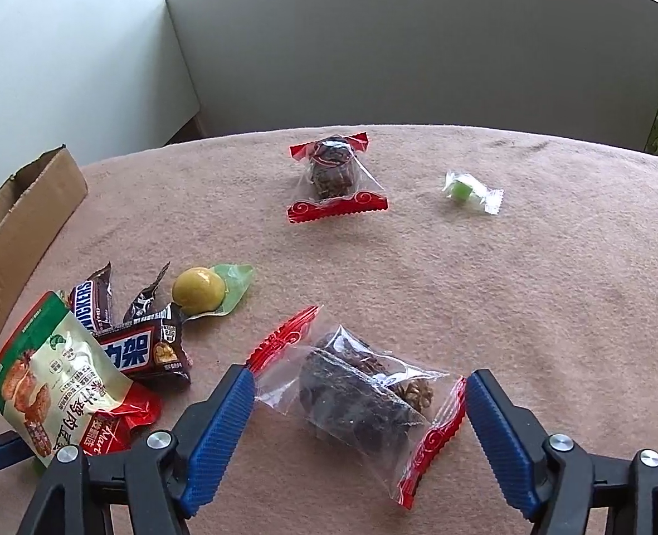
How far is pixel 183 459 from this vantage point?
0.067 m

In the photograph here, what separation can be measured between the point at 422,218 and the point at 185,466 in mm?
175

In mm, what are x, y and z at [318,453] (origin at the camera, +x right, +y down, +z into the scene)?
(-5, 72, 119)

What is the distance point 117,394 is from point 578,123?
86.9 centimetres

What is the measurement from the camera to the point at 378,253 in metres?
0.184

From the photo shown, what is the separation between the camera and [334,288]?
0.173 metres

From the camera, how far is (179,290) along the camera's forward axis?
172 millimetres

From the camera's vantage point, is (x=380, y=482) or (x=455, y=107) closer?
(x=380, y=482)

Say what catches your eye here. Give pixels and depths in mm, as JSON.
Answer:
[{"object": "small green candy", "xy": [467, 192], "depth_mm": 193}]

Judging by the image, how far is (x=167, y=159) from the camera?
0.313m

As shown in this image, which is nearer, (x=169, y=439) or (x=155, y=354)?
(x=169, y=439)

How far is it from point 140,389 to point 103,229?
7.10 inches

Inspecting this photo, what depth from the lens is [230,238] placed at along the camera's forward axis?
0.695 feet

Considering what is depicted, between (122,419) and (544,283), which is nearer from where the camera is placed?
(122,419)

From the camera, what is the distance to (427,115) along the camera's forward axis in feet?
2.213

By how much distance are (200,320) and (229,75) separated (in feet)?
2.377

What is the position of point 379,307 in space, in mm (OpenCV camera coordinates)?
(24, 19, 161)

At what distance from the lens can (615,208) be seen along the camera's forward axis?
173 millimetres
